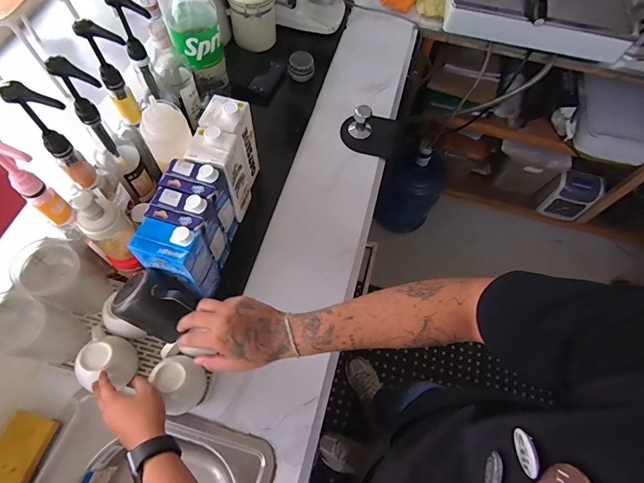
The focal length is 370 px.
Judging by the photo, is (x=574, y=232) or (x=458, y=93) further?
(x=574, y=232)

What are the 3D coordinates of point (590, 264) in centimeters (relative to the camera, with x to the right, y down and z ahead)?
(132.8, 11.3, 185.1)

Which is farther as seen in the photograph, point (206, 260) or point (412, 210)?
point (412, 210)

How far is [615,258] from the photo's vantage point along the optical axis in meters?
1.798

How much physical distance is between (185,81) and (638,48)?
1296mm

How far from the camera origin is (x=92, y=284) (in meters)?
0.644

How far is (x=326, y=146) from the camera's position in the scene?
0.923m

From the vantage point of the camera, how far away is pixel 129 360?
64.6 cm

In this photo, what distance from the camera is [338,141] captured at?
93.3cm

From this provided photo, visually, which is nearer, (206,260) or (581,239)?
(206,260)

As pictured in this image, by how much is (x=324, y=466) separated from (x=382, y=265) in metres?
1.027

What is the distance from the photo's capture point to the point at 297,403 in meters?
0.657

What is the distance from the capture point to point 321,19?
1.061 meters

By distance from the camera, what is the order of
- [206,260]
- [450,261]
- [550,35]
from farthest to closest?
[450,261]
[550,35]
[206,260]

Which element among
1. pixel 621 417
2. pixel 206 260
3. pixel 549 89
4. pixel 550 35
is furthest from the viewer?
pixel 549 89

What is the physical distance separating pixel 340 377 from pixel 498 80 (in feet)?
4.109

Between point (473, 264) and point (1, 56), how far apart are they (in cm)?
268.7

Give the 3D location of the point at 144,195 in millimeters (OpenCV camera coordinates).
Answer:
(-347, -90, 731)

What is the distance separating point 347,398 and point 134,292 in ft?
3.546

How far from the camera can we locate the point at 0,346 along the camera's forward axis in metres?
0.548

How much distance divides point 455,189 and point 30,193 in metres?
1.671

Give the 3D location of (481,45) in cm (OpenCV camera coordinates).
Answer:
(49.0, -60.0, 114.8)

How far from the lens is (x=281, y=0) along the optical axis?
1024mm
